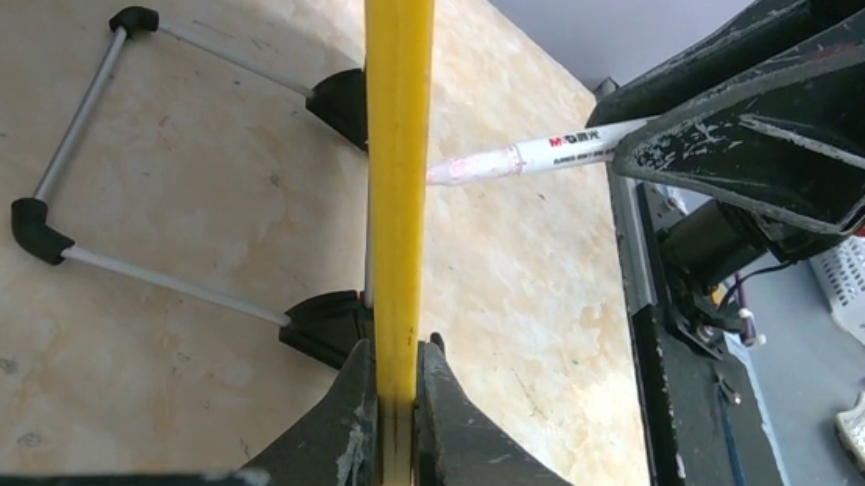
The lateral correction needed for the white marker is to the right.
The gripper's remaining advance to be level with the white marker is 6.6cm.
